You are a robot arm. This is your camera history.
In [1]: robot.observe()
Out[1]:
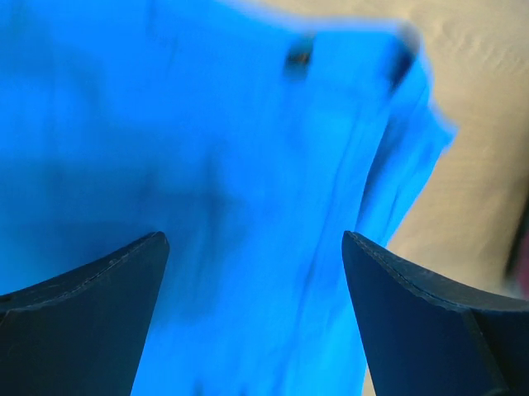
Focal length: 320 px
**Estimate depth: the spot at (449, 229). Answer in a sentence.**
Its depth is about 0.303 m.

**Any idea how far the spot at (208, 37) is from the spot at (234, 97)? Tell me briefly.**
Close to 0.030 m.

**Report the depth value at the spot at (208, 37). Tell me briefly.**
0.150 m.

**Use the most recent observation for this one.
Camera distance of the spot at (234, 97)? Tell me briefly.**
0.164 m.

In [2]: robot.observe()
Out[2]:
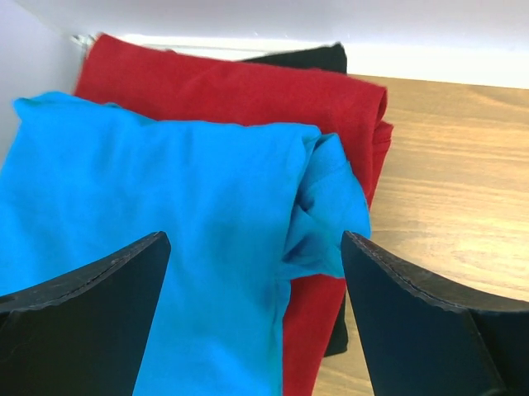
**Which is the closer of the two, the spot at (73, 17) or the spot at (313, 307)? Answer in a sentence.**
The spot at (313, 307) is in front.

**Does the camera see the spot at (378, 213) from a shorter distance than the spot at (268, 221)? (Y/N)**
N.

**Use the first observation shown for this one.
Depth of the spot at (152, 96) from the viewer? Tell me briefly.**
Depth: 0.145 m.

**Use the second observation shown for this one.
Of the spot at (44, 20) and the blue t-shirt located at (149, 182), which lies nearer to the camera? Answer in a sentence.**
The blue t-shirt located at (149, 182) is in front.

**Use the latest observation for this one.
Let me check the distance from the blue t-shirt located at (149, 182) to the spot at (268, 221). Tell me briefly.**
Around 0.084 m, point to point.

